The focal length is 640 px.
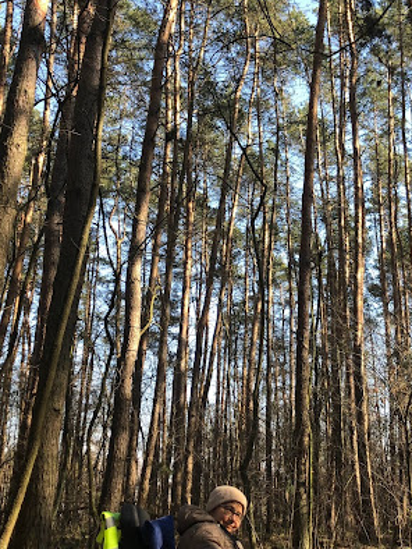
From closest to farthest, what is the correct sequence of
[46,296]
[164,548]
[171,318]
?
[164,548]
[46,296]
[171,318]

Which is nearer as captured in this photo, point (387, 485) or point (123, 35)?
point (387, 485)

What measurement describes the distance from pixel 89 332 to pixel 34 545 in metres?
13.0

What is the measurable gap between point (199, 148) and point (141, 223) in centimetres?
735

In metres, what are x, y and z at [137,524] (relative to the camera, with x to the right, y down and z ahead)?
(-0.31, 1.12, 2.87)

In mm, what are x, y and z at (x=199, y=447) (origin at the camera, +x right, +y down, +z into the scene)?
(-126, 3641, 13390)

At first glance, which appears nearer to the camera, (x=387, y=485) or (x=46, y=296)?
(x=387, y=485)

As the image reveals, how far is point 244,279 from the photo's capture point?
23.6 metres

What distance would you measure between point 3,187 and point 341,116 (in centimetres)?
1025

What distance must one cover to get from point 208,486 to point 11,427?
7.92m

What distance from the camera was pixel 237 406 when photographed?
1988 centimetres

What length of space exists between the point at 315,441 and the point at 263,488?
4.28m

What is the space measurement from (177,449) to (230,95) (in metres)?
7.56

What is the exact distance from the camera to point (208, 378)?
13.1 meters

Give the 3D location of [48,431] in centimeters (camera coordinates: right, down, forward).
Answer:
(-161, 160, 663)

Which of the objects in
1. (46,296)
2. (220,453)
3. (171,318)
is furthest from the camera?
(171,318)

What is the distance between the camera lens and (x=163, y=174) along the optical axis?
1232cm

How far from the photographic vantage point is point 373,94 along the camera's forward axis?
57.5ft

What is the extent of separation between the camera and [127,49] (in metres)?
13.6

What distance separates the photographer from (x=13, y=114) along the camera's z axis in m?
6.21

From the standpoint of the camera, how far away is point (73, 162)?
7.35m

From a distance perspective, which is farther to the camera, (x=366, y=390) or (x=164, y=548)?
(x=366, y=390)

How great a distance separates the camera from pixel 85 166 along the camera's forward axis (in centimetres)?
738
